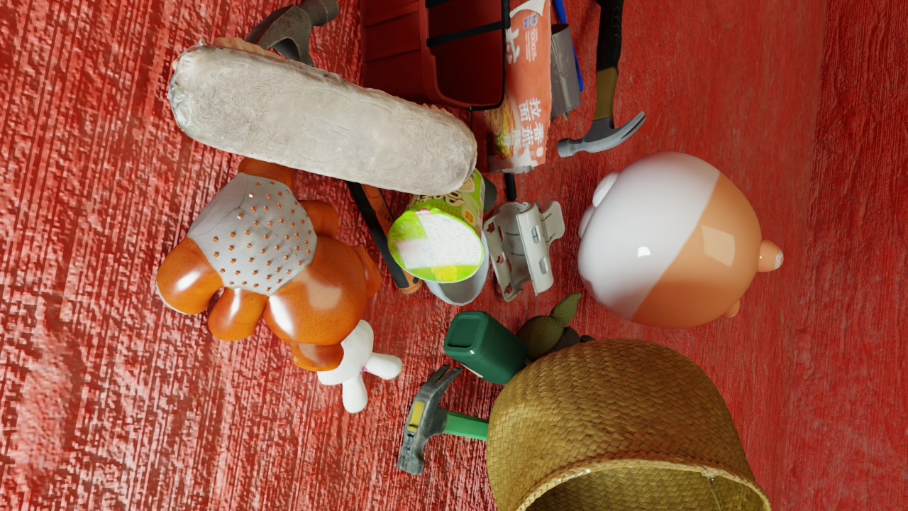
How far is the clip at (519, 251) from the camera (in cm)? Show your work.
Endpoints: (508, 202), (508, 302)
Physical size ≈ 13.6 cm
Size in the image = 302 − 202 = 100 px
Focal length ≈ 650 px
Distance from the camera = focal length × physical size ÷ size in the image = 650 × 13.6 ÷ 100 = 88.4 cm
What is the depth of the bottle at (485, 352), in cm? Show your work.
Endpoints: (452, 320), (522, 369)
Physical size ≈ 10.8 cm
Size in the image = √((522 − 452)² + (369 − 320)²) = 85 px
Distance from the camera = focal length × physical size ÷ size in the image = 650 × 10.8 ÷ 85 = 82.6 cm
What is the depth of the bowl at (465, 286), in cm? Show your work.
Endpoints: (428, 289), (487, 243)
Physical size ≈ 8.8 cm
Size in the image = √((487 − 428)² + (289 − 243)²) = 75 px
Distance from the camera = focal length × physical size ÷ size in the image = 650 × 8.8 ÷ 75 = 76.3 cm
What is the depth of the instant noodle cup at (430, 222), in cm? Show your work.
Endpoints: (474, 170), (473, 275)
Physical size ≈ 10.9 cm
Size in the image = √((474 − 473)² + (275 − 170)²) = 105 px
Distance from the camera = focal length × physical size ÷ size in the image = 650 × 10.9 ÷ 105 = 67.5 cm
